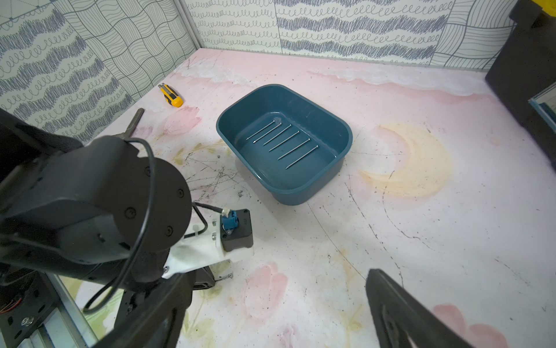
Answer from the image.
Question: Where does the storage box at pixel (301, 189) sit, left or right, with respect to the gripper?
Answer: right

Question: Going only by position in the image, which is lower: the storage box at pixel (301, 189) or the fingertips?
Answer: the fingertips

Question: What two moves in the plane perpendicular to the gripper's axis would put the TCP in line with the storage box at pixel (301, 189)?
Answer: right by 3.3 cm / down by 5.2 cm

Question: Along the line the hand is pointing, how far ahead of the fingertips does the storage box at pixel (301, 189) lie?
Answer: 16.4 cm

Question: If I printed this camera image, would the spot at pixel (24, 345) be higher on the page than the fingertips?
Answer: no

